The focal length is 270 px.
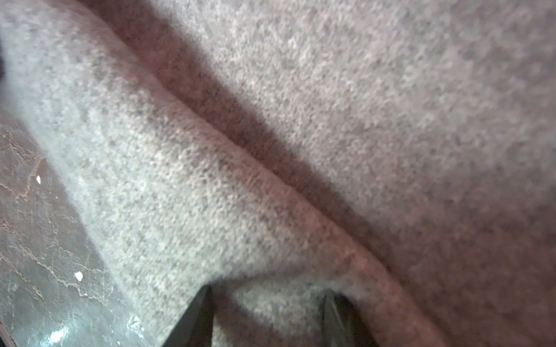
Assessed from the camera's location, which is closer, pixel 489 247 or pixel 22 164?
pixel 489 247

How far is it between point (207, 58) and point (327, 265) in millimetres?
88

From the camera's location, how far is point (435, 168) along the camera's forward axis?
0.092 metres

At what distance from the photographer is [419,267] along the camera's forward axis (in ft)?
0.316

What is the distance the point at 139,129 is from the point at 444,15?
0.109m

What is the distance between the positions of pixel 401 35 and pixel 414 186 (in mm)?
48

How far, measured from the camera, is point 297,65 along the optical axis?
100 millimetres

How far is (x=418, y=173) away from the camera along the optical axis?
94 millimetres

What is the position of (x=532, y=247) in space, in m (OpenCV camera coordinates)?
(0.076, 0.020, 0.087)

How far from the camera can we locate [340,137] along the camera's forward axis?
10.0 cm

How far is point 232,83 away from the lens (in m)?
0.109

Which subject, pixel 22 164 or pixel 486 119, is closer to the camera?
pixel 486 119

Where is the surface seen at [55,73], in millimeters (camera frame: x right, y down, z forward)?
(-90, -38, 103)

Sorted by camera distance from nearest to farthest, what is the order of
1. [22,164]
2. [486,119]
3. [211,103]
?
[486,119]
[211,103]
[22,164]

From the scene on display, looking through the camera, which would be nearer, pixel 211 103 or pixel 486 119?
pixel 486 119

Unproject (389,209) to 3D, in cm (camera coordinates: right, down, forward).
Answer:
(3.9, 1.1, 9.9)

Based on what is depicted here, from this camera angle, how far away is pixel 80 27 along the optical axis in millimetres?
102

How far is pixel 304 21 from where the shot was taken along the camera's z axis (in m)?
0.097

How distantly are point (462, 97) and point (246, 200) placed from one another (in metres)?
0.076

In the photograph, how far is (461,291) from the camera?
9.3 cm

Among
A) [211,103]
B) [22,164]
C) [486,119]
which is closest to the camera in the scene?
[486,119]

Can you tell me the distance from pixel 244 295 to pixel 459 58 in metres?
0.099

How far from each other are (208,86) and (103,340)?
7.26 inches
